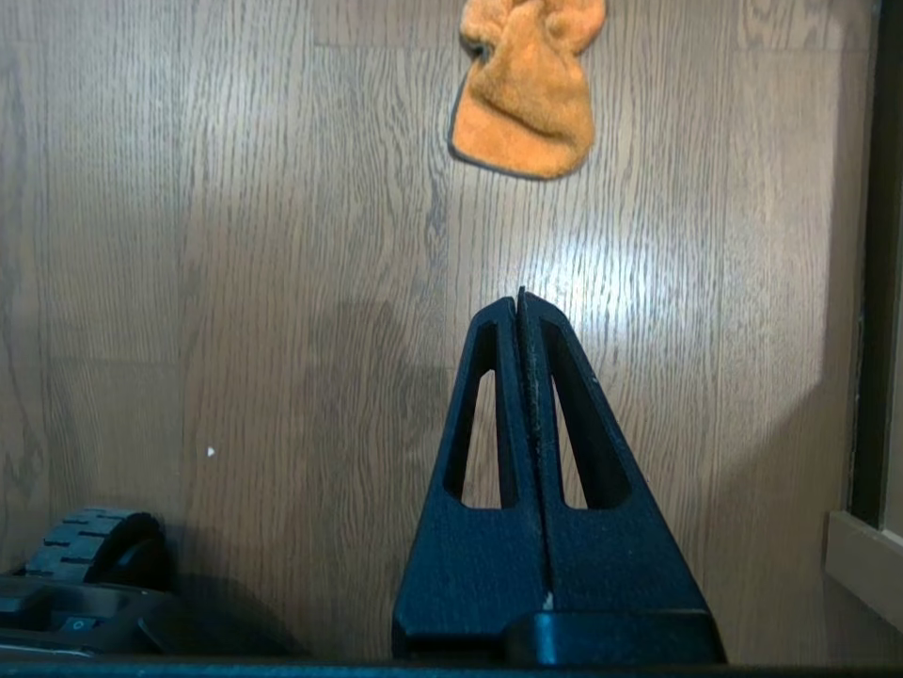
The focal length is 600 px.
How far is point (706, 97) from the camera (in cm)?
55.5
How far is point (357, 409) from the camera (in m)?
0.572
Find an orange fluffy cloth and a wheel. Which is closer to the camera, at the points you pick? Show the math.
Orange fluffy cloth: at (523, 133), depth ≈ 54.9 cm
Wheel: at (104, 547), depth ≈ 48.1 cm
Compare the depths: 48.1 < 54.9
Closer: wheel
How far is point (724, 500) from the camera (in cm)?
56.6
